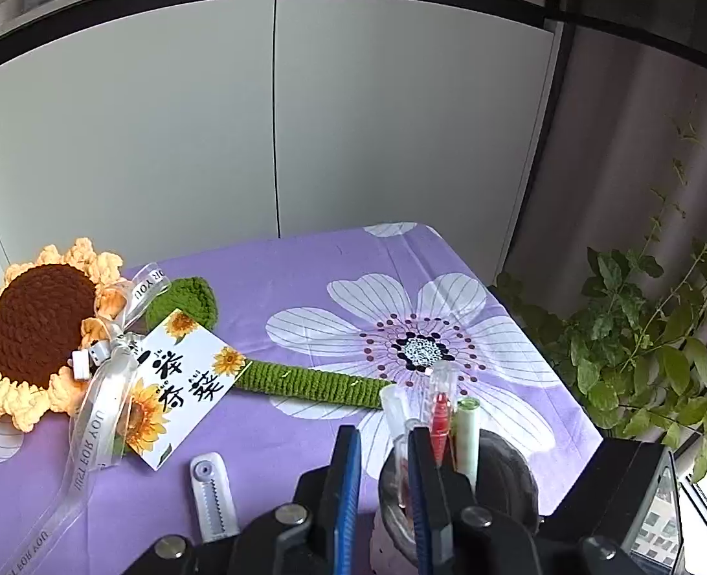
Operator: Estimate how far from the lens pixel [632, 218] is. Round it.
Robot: I'd estimate 62 centimetres.
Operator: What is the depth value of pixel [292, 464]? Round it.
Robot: It's 26 centimetres away.
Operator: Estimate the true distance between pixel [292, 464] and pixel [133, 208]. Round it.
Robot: Somewhere around 53 centimetres.
